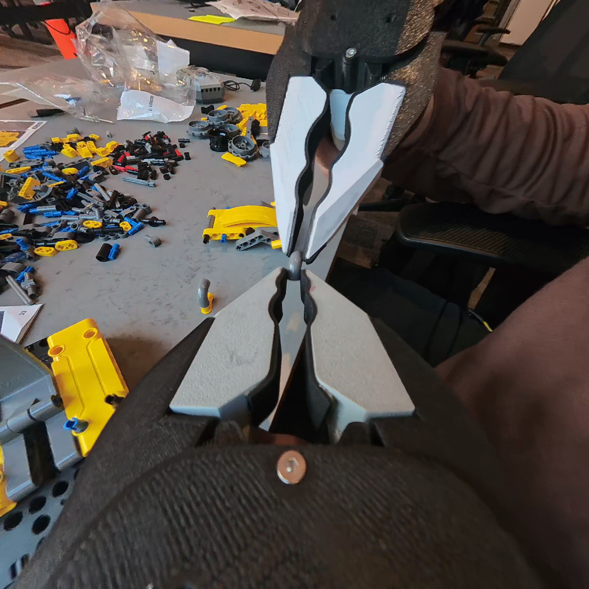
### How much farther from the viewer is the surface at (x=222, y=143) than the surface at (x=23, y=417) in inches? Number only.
9.5

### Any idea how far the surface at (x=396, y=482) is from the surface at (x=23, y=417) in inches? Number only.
6.0

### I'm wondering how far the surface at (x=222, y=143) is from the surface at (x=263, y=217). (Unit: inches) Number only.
7.7

